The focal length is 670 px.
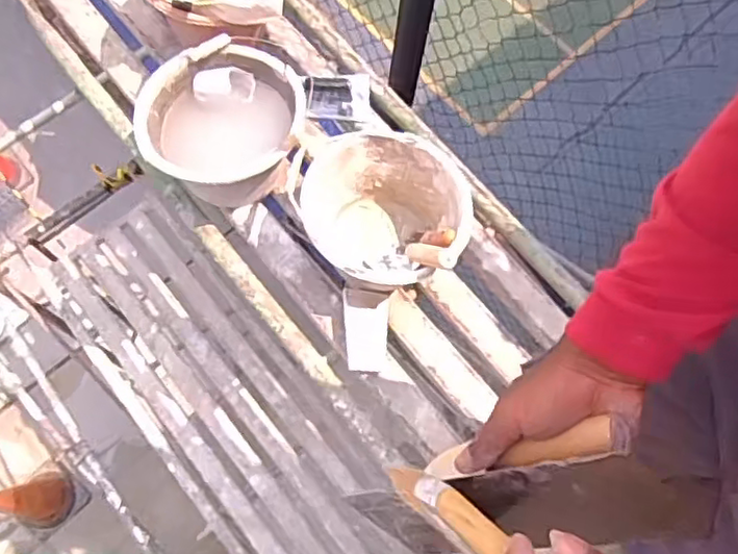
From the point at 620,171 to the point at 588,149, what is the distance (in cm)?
9.5

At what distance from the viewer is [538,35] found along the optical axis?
1.433m

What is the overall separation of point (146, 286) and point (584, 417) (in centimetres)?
194.3

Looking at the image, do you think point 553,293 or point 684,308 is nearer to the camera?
point 684,308

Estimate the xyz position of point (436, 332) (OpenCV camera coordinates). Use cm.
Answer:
(12.4, 10.2, 122.8)

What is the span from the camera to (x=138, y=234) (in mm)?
2225

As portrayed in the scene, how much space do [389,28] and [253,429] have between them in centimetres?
124.7

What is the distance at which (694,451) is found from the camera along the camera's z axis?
1.935 ft

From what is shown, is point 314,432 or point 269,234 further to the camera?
point 314,432

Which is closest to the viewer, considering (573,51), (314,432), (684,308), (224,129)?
(684,308)

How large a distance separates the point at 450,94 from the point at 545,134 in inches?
13.17

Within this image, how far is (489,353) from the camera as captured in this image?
1220mm

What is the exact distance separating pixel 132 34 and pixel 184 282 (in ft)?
3.042

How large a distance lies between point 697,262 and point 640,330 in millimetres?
56

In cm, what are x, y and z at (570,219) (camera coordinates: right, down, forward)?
(52.4, -15.0, 175.1)

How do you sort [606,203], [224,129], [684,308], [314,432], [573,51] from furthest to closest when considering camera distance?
[314,432] → [606,203] → [573,51] → [224,129] → [684,308]

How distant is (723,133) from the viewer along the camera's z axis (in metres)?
0.379

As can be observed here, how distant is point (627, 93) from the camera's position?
134.4 cm

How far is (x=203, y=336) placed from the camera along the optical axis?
213.9 centimetres

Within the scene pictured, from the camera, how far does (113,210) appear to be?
225.1 cm

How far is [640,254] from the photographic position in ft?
1.382

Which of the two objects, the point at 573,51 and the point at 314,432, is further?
the point at 314,432

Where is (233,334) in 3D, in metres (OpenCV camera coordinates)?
(-0.438, 0.187, 2.153)
